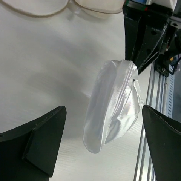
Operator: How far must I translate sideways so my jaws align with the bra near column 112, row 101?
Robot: Right 11 mm.
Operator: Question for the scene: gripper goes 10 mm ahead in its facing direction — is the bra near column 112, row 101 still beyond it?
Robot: Yes.
